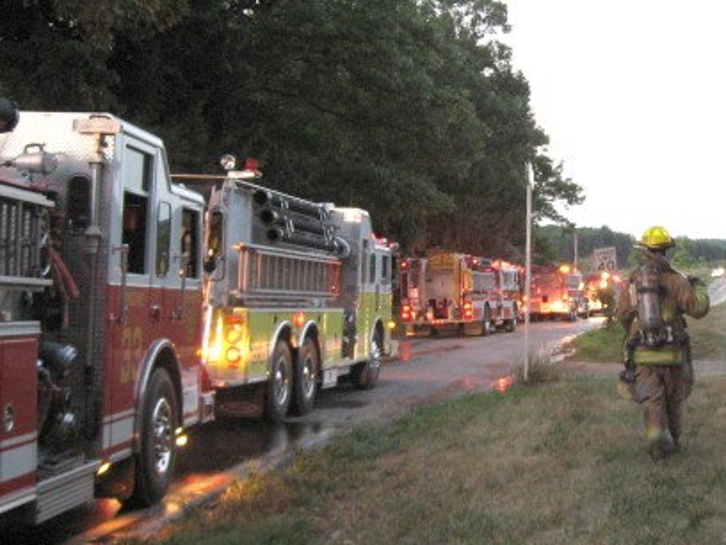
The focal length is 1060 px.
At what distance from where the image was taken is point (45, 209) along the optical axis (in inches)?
242

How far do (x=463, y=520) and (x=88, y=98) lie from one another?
474 inches

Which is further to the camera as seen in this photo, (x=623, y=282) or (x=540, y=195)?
(x=540, y=195)

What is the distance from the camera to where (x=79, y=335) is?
7.04 m

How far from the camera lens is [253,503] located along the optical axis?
750cm

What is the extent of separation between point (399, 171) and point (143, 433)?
20230 millimetres

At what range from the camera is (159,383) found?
8.20m

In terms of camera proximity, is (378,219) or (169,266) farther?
(378,219)

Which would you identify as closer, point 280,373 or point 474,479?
point 474,479

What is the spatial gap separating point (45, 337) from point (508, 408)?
595cm

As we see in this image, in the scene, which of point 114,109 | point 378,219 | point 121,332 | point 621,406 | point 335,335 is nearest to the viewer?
point 121,332

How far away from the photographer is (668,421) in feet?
26.4

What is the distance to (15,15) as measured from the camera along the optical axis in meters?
17.5

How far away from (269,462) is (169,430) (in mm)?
1873

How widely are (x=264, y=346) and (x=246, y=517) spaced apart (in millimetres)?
5246

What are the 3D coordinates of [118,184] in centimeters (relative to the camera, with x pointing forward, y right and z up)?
(724, -164, 59)

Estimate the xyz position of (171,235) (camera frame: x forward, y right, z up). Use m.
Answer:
(8.46, -1.50, 0.29)

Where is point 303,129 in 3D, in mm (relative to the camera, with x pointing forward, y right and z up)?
(24509, -1359, 3291)

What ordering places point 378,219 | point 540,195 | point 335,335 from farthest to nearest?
1. point 540,195
2. point 378,219
3. point 335,335

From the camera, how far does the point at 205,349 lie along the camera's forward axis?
11.1m

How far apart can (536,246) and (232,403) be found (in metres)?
50.1

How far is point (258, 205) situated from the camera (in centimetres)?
1250

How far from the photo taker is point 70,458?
22.0ft
